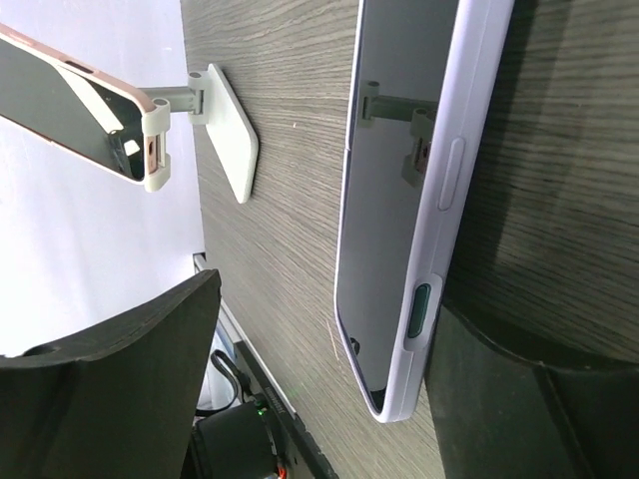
**How far do I need to slide sideways to line up with the white stand seen at (232, 135), in centimeters?**
6.5 centimeters left.

**How far away along the pointing direction is the white stand seen at (232, 135) from the gripper fingertips, in centimeters?**
About 16.7 centimeters.

